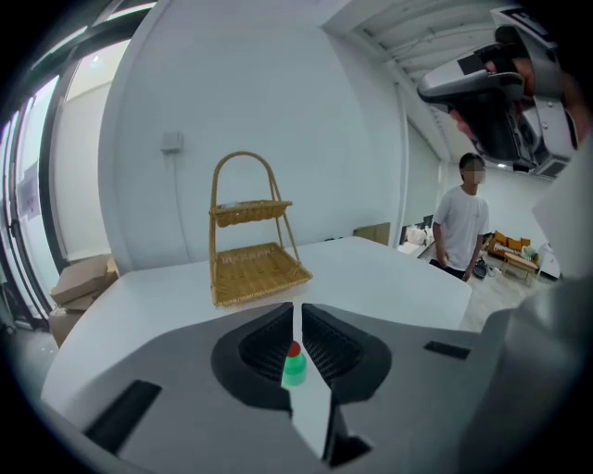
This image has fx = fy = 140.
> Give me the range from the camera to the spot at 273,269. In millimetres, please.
409 millimetres
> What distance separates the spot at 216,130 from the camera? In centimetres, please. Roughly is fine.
46 centimetres
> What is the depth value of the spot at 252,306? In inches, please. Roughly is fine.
12 inches
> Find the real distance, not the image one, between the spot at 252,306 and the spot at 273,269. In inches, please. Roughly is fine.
5 inches
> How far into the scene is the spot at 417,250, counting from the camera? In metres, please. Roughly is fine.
2.23 metres
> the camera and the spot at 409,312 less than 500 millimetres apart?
yes
